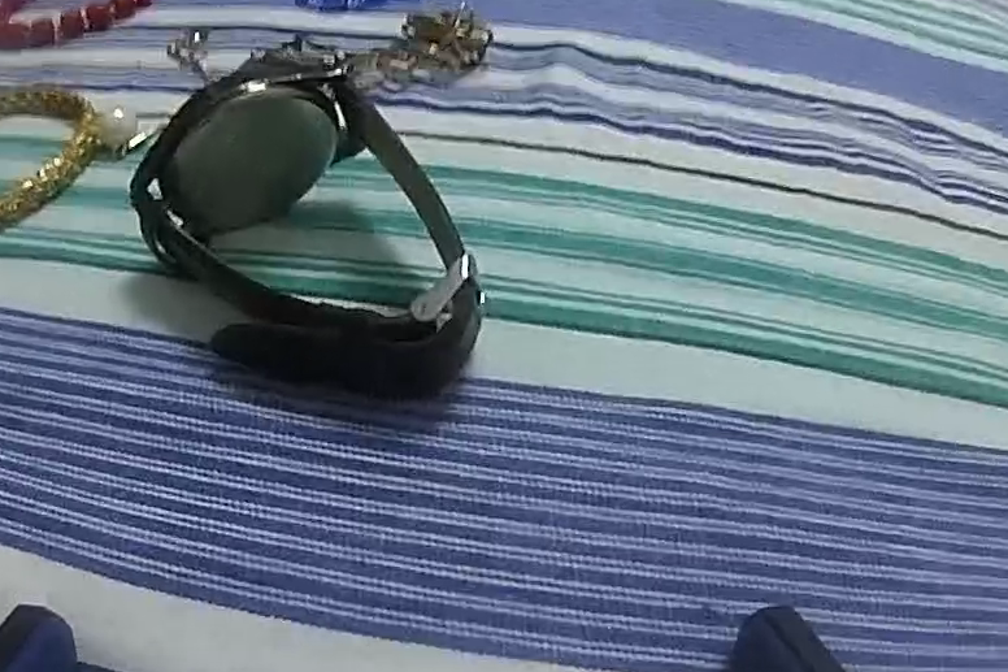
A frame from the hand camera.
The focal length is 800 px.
Q1. I'd like the distance from the camera to the dark watch at (246, 147).
a) 31.0cm
b) 3.8cm
c) 7.7cm
d) 15.4cm
A1. d

Q2. Please work out how wide the dark watch at (246, 147) is.
a) 4.4cm
b) 14.2cm
c) 7.9cm
d) 2.4cm
A2. a

